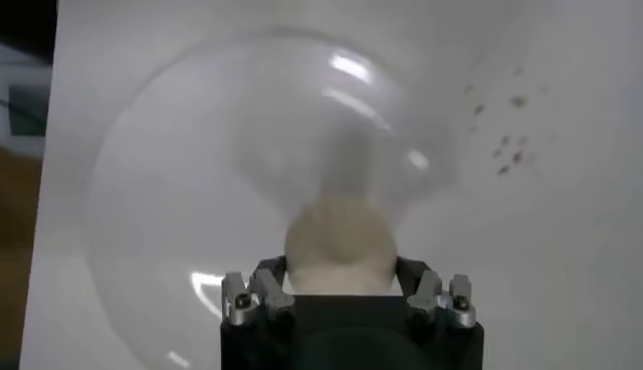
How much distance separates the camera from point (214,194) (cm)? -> 29.9
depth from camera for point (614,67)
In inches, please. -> 13.1
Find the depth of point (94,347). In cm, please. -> 28.6
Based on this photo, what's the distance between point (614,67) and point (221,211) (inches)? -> 16.4
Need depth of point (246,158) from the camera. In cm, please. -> 30.2
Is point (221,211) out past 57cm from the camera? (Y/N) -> N
